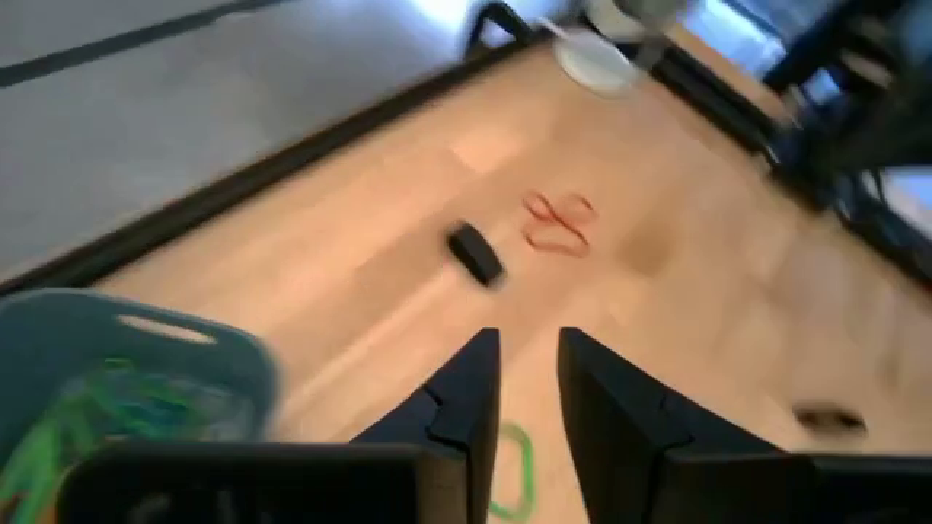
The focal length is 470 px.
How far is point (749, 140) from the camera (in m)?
0.615
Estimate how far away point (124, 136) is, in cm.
129.8
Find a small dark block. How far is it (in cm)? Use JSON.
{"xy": [468, 245], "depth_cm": 39.5}
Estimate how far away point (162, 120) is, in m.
1.359
